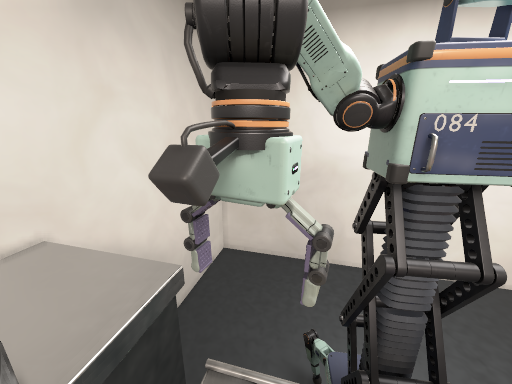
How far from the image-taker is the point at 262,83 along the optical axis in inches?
6.18

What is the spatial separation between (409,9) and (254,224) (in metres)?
2.043

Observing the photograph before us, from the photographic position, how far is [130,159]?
1.117 metres

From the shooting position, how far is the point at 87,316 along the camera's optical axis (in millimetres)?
476

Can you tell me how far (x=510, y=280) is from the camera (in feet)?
6.029

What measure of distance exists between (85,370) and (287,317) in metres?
1.422

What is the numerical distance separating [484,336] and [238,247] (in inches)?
76.60

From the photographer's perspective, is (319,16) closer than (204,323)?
Yes

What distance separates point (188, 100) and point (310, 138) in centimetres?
101.8

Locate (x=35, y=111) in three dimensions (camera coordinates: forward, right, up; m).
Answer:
(0.726, -0.712, 0.260)

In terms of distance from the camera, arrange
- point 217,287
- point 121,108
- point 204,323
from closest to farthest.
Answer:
point 121,108
point 204,323
point 217,287

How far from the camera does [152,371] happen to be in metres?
0.584

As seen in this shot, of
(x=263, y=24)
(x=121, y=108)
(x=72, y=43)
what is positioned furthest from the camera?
(x=121, y=108)

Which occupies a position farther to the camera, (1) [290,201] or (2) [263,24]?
(1) [290,201]

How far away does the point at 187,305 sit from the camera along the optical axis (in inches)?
65.79

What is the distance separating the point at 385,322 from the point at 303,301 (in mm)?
683

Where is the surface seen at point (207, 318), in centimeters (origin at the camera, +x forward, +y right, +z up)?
(156.1, -33.7, -87.8)

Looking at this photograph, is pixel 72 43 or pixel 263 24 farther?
pixel 72 43

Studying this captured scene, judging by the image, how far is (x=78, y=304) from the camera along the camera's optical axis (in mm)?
507

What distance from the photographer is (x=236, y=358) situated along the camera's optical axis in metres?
1.295

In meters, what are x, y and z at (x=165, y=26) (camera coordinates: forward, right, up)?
(1.287, -0.518, 0.947)

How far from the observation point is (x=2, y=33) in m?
0.637

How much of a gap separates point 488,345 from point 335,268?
102.6 centimetres
